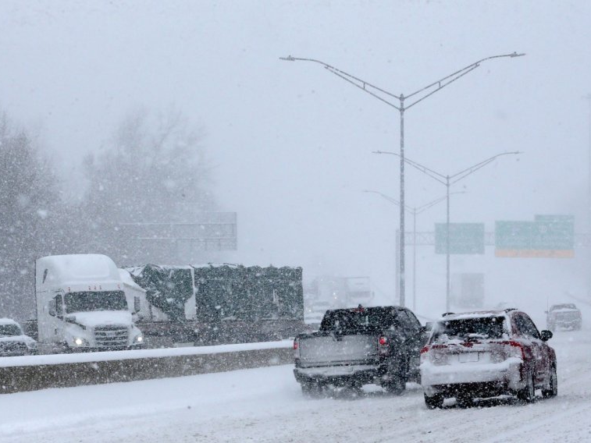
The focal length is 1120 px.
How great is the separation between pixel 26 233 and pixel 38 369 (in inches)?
1783

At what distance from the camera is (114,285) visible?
33811 mm

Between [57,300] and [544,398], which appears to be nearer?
[544,398]

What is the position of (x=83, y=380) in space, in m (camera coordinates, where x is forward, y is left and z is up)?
(17.61, 3.34, -2.51)

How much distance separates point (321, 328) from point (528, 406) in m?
5.32

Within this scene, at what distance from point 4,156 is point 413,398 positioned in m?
45.2

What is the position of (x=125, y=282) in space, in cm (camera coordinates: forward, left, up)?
(3887, 591, -213)

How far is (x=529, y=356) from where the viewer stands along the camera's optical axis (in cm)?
1655

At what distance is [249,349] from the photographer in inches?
917

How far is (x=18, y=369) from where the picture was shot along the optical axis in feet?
53.5

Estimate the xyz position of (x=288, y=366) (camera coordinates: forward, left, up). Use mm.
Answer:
(24656, 155, -3191)

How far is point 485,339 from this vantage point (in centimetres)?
1652

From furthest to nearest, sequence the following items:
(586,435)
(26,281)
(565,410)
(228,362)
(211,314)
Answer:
(26,281)
(211,314)
(228,362)
(565,410)
(586,435)

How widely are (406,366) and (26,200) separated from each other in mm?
44675

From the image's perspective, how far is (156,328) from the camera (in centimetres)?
3775

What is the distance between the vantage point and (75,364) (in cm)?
1742

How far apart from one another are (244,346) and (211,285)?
18.4 meters

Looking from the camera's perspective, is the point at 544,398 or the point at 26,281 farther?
the point at 26,281

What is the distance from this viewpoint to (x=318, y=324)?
148 feet

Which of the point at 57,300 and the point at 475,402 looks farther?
the point at 57,300

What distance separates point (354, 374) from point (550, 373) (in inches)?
129

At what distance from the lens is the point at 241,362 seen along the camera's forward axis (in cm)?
2278

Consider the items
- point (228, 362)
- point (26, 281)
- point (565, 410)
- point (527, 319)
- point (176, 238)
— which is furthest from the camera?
point (176, 238)
